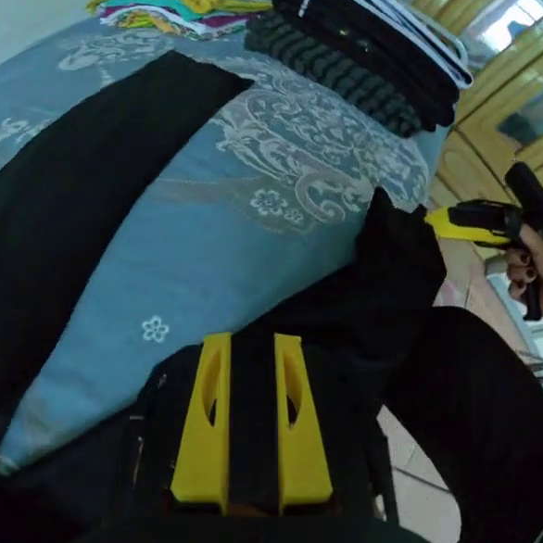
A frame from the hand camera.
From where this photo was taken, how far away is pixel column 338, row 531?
4 centimeters.

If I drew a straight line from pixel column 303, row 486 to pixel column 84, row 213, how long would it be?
25 centimeters.

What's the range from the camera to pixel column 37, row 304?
16 centimeters.

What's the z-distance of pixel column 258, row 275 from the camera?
22 centimeters.

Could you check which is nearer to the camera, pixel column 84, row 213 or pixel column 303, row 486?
Pixel column 303, row 486.

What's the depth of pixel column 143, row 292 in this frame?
19 centimeters.

